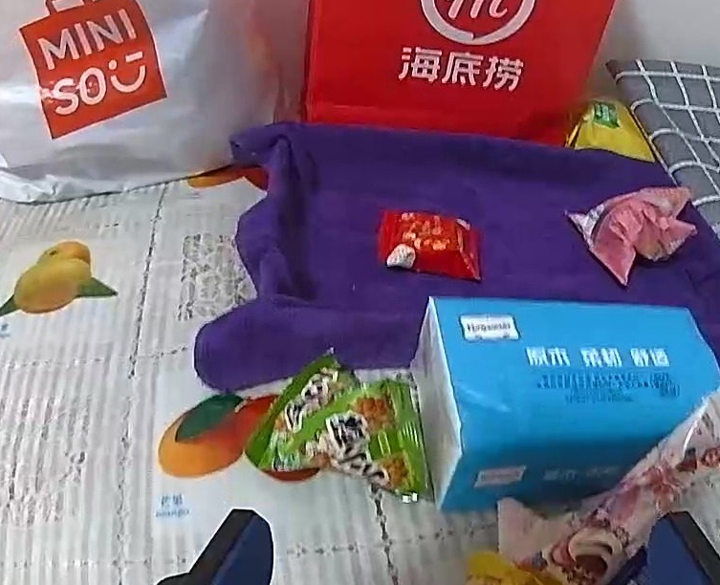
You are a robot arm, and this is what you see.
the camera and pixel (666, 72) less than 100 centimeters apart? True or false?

True.

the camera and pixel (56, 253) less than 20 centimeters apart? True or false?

False.

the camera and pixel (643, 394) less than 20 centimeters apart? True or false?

False.

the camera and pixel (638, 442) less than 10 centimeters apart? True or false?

False.

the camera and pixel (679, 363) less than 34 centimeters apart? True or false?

True.

